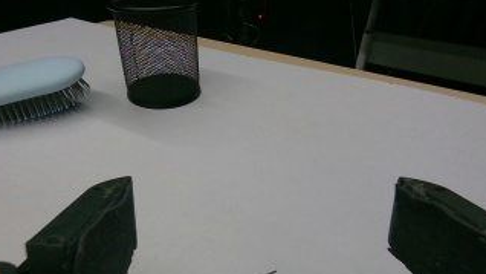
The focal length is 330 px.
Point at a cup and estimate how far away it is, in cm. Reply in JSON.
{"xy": [153, 14], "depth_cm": 29.5}
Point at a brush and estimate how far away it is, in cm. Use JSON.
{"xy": [19, 94], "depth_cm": 30.8}
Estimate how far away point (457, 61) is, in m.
1.421
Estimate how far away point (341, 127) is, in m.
0.326
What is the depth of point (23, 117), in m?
0.327
